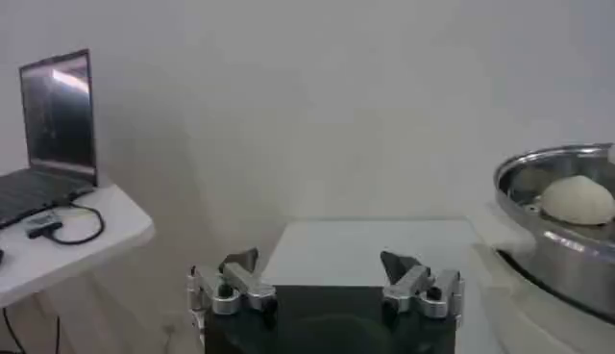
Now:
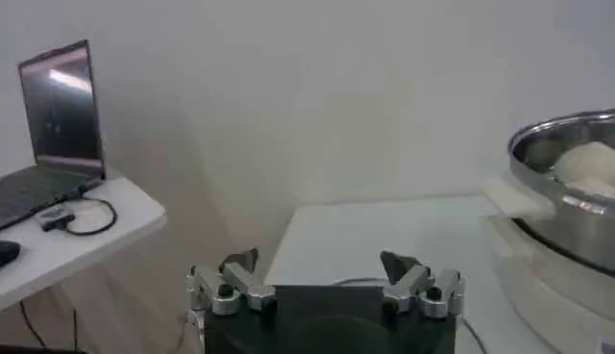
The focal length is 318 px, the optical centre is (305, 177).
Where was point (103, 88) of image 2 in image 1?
[100, 95]
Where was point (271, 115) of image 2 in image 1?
[267, 131]
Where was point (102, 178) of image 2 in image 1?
[94, 185]
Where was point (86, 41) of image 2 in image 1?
[86, 51]
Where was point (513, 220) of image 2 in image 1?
[497, 251]
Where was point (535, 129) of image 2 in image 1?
[521, 160]
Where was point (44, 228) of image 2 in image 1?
[30, 235]
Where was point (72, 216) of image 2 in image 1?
[59, 224]
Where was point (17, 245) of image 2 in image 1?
[1, 252]
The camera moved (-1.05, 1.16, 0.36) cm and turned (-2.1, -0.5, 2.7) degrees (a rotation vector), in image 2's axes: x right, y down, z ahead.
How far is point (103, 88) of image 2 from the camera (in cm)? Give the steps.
Same point in image 1: (100, 95)
Lens distortion: small
Corrected for the turn = (100, 95) rotated by (2.1, 0.5, -2.7) degrees = (98, 93)
Parallax in x = 98 - 103 = -5 px, too small to triangulate
Estimated depth ≈ 81.6 cm
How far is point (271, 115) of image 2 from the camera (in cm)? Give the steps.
Same point in image 1: (267, 131)
Lens distortion: small
Corrected for the turn = (267, 131) rotated by (2.1, 0.5, -2.7) degrees = (267, 121)
Parallax in y = 121 - 115 = 6 px, too small to triangulate
Estimated depth ≈ 74.8 cm
